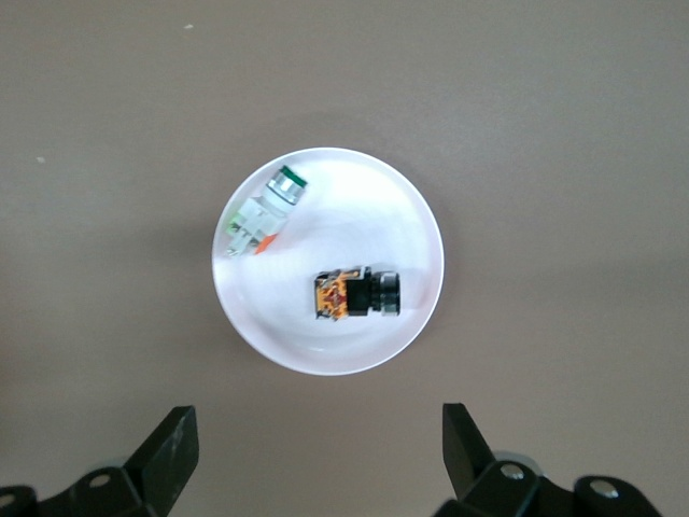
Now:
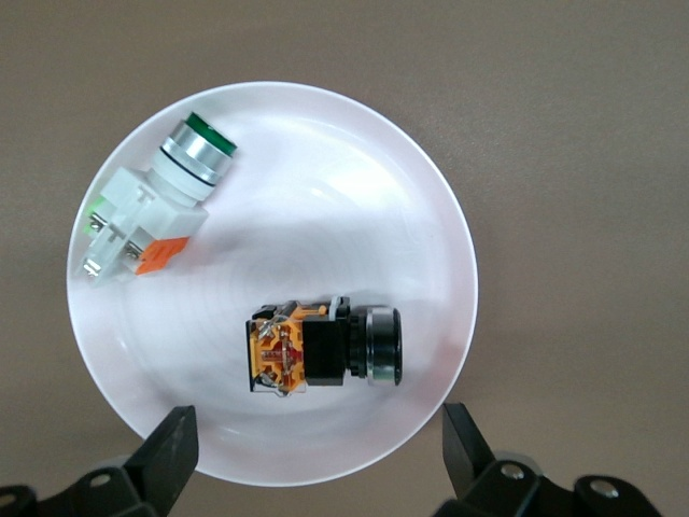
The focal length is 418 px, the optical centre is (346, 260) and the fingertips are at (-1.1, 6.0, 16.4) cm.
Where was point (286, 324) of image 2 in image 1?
[336, 281]
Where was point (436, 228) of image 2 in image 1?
[421, 227]
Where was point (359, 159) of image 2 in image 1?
[377, 187]
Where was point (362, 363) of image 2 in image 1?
[378, 303]
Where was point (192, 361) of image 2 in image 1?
[280, 305]
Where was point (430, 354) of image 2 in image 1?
[417, 299]
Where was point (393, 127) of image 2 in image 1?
[395, 172]
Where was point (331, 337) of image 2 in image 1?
[361, 288]
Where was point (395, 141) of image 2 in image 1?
[397, 179]
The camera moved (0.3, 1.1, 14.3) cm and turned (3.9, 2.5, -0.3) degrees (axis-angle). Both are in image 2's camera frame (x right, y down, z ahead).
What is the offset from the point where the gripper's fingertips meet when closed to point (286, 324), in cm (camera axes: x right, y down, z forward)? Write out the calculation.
Match in image 1: (336, 281)
Lens distortion: small
Without the rotation = (336, 281) rotated by (-3.9, -2.5, 0.3) degrees = (317, 310)
Shift in x = 317 - 286 = 31 px
Pixels from centre = 317 - 346 = -29 px
Depth = (focal length * move right - pixels from centre * move ahead) / shift = (418 * 0.3 - (-29) * 14.3) / 31 = (125.4 - (-414.7)) / 31 = 540.1 / 31 = 17.4 cm
Right of the camera = (x - centre x) * depth / focal length = (286 - 346) * 17.4 / 418 = -2.5 cm
Down from the camera = (y - centre y) * depth / focal length = (324 - 260) * 17.4 / 418 = 2.7 cm
From the fingertips = (right, down, depth) - fingertips = (-2.5, 2.7, 17.4) - (-1.1, 6.0, 16.4) = (-1.4, -3.3, 1.0) cm
Would closing now pinch that exact spot? no
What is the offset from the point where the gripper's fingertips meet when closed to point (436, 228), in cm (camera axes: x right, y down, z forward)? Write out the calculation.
Match in image 1: (421, 227)
Lens distortion: small
Without the rotation = (421, 227) rotated by (-3.9, -2.5, 0.3) degrees = (402, 256)
Shift in x = 402 - 436 = -34 px
Pixels from centre = 402 - 346 = 56 px
Depth = (focal length * move right - pixels from centre * move ahead) / shift = (418 * 0.3 - 56 * 14.3) / (-34) = (125.4 - 800.8) / (-34) = -675.4 / (-34) = 19.9 cm
Right of the camera = (x - centre x) * depth / focal length = (436 - 346) * 19.9 / 418 = 4.3 cm
Down from the camera = (y - centre y) * depth / focal length = (228 - 260) * 19.9 / 418 = -1.5 cm
From the fingertips = (right, down, depth) - fingertips = (4.3, -1.5, 19.9) - (-1.1, 6.0, 16.4) = (5.4, -7.5, 3.5) cm
Would closing now pinch that exact spot? no
